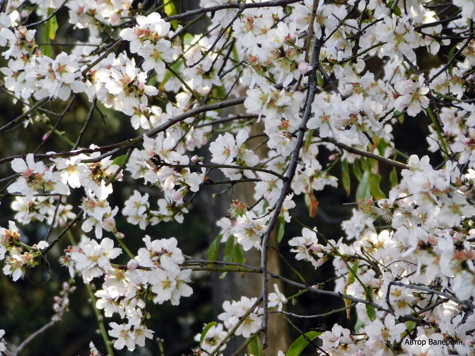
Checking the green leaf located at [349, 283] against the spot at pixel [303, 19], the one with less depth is the spot at pixel [303, 19].
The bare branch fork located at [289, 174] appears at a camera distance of 66.4 centimetres.
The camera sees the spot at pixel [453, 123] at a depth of 94.2 centimetres.
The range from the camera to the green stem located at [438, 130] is 80.3 centimetres.
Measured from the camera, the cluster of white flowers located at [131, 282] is 66.0 centimetres away.
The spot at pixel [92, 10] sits 88.0 centimetres from the camera.
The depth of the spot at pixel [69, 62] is 71.3 centimetres.
